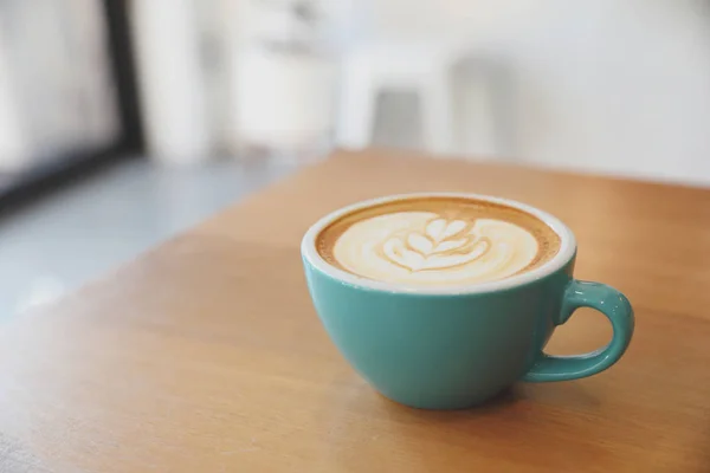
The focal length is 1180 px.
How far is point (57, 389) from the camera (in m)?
0.484
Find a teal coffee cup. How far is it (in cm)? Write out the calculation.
Location: (459, 321)
Edges: (317, 311), (632, 330)
Span in the image = √((632 - 317)² + (330 - 311)²) = 316 px
Physical span ≈ 11.7 cm
Distance = focal length × physical span / span in the image = 1180 × 11.7 / 316 = 43.7 cm
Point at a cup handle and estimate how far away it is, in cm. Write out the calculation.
Location: (595, 357)
Edges: (548, 381), (618, 291)
Span in the image = √((618 - 548)² + (381 - 291)²) = 114 px
Physical span ≈ 4.3 cm
Distance = focal length × physical span / span in the image = 1180 × 4.3 / 114 = 44.5 cm
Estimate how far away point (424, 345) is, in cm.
43.0
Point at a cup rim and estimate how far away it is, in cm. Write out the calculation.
Location: (452, 289)
Edges: (301, 248), (575, 248)
Span in the image = 575 - 301 = 274 px
Physical span ≈ 10.3 cm
Distance = focal length × physical span / span in the image = 1180 × 10.3 / 274 = 44.4 cm
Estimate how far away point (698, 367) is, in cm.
48.8
